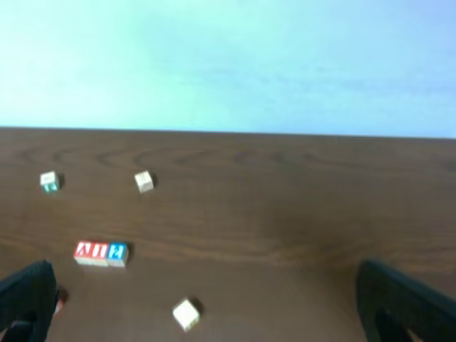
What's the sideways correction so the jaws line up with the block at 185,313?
25 mm to the left
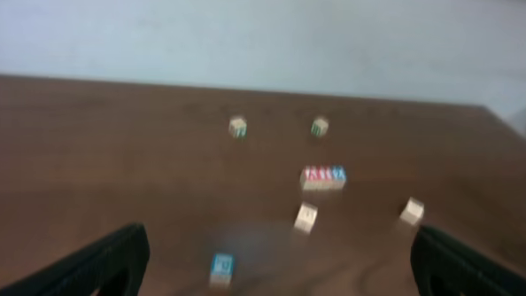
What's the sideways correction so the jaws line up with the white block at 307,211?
54 mm to the right
